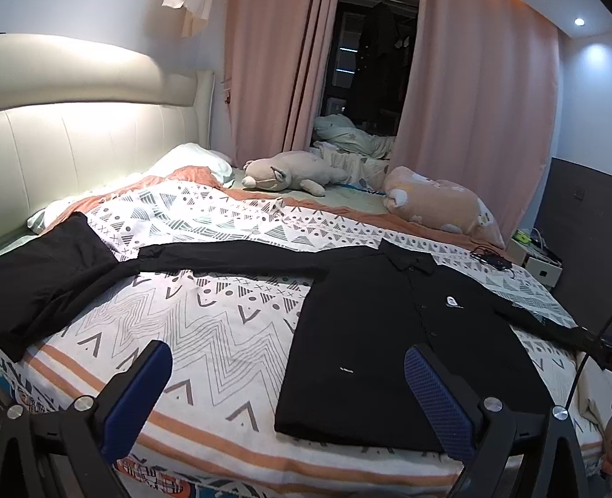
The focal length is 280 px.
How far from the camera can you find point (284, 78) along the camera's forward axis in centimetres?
143.6

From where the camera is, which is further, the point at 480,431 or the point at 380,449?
the point at 380,449

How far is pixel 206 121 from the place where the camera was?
153.8 cm

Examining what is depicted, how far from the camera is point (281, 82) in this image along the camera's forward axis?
1.45 meters

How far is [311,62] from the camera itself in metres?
1.37

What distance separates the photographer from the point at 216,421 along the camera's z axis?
0.25m

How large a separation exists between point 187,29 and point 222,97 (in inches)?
20.40

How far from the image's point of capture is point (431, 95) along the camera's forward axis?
134.8cm

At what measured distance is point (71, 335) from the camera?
0.928ft

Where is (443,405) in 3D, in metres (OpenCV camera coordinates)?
(0.046, 0.050, 0.074)

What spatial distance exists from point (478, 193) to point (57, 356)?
194.0cm

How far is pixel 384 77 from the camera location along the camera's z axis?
1.77 metres

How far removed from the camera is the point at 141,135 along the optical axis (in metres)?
1.01

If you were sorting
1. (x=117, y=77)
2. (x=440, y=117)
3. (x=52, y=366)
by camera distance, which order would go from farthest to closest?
(x=440, y=117)
(x=117, y=77)
(x=52, y=366)

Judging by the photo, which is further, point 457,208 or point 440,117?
point 440,117

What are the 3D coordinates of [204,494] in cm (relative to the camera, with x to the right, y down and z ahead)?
(-13.5, 34.0, 26.2)

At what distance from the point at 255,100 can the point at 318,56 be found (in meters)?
0.47

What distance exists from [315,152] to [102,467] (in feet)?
5.91

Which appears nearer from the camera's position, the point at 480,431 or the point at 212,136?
the point at 480,431

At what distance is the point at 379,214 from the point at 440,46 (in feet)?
3.80

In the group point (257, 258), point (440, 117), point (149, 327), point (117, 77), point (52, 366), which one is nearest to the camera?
point (52, 366)

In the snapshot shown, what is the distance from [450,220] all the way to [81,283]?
131.4 cm

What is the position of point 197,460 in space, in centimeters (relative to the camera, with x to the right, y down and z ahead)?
(-10.5, 21.0, 20.7)
